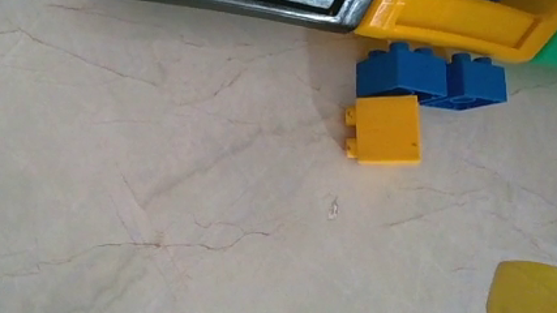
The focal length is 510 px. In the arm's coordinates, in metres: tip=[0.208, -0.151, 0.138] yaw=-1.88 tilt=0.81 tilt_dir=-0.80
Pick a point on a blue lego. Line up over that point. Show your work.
Blue lego: pixel (431, 72)
Spot straight below the gripper: (90, 254)
Error right in the image ≈ 0.152 m
Error up in the image ≈ 0.082 m
Image right, in the arm's axes = (cos(yaw), sin(yaw)) = (cos(-1.88), sin(-1.88)) = (-0.304, -0.953)
Image up, in the arm's axes = (-sin(yaw), cos(yaw)) = (0.953, -0.304)
Move = error right × image right + error up × image up = 0.152 × (-0.304, -0.953) + 0.082 × (0.953, -0.304) = (0.032, -0.170) m
New position = tip + move = (0.208, -0.151) + (0.032, -0.170) = (0.240, -0.321) m
Distance to move = √(0.032² + (-0.170)²) = 0.173 m
Lined up before the move (within 0.02 m)? 0.173 ≥ 0.02, so no
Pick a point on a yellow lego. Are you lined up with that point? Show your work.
Yellow lego: pixel (389, 129)
Spot straight below the gripper: (90, 254)
Error right in the image ≈ 0.131 m
Error up in the image ≈ 0.053 m
Image right, in the arm's axes = (cos(yaw), sin(yaw)) = (cos(-1.88), sin(-1.88)) = (-0.304, -0.953)
Image up, in the arm's axes = (-sin(yaw), cos(yaw)) = (0.953, -0.304)
Move = error right × image right + error up × image up = 0.131 × (-0.304, -0.953) + 0.053 × (0.953, -0.304) = (0.011, -0.141) m
New position = tip + move = (0.208, -0.151) + (0.011, -0.141) = (0.219, -0.292) m
Distance to move = √(0.011² + (-0.141)²) = 0.141 m
Lined up (within 0.02 m)? 0.141 ≥ 0.02, so no
